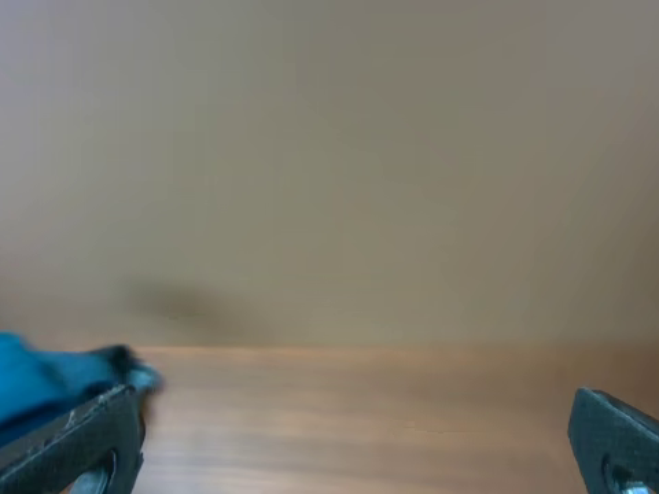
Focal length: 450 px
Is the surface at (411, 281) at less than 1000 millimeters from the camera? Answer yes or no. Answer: yes
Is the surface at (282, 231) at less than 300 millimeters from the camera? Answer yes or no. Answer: no
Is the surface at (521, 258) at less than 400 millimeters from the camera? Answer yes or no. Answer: no
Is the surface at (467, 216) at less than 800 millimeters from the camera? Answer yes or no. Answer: yes
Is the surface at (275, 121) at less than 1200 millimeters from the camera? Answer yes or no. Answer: yes
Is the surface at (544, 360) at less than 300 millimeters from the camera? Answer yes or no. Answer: no
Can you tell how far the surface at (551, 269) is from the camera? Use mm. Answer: 563 millimeters
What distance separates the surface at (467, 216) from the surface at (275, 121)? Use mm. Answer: 268 millimeters
